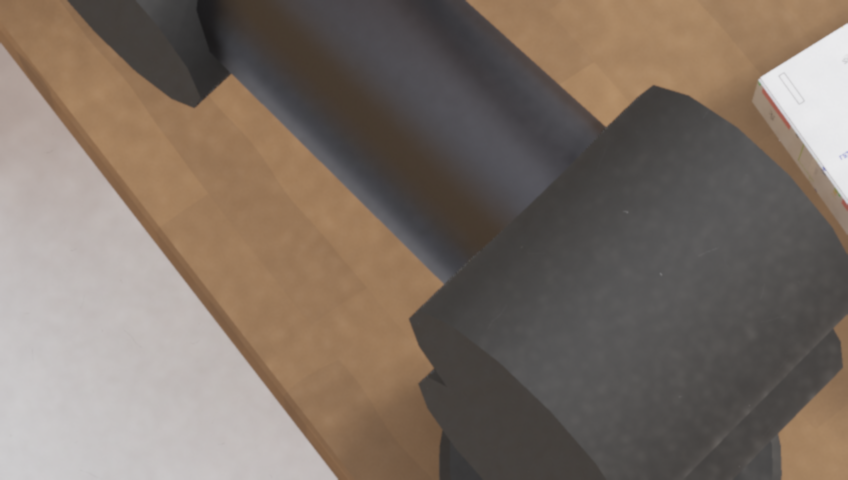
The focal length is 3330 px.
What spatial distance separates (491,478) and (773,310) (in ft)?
0.550

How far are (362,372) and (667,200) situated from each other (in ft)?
0.990

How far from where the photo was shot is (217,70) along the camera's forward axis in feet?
4.060

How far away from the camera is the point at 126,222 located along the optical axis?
2.048 meters

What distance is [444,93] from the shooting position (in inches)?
44.71

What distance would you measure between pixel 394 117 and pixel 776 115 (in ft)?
0.888

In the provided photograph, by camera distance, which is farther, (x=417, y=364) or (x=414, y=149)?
(x=417, y=364)

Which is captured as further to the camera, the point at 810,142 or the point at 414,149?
the point at 810,142

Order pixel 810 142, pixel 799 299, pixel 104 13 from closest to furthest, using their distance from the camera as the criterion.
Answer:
1. pixel 799 299
2. pixel 104 13
3. pixel 810 142

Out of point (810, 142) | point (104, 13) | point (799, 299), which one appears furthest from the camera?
point (810, 142)

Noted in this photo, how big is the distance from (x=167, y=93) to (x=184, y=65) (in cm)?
6.2

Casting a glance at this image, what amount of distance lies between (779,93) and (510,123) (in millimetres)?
262

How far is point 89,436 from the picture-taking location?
2008mm

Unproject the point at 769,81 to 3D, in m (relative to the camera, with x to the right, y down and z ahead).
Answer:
(0.141, -0.065, 1.357)

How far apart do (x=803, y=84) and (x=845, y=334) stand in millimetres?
103

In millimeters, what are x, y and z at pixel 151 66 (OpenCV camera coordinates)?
(-104, -66, 1267)

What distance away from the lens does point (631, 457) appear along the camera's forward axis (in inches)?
41.94

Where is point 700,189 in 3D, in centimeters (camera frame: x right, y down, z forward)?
(8.9, -1.6, 107.4)

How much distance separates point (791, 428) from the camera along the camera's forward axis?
134.2 cm

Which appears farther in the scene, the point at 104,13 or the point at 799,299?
the point at 104,13

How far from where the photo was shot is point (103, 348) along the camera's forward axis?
6.641ft

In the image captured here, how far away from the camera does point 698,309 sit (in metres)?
1.067

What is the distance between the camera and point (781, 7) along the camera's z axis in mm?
1396
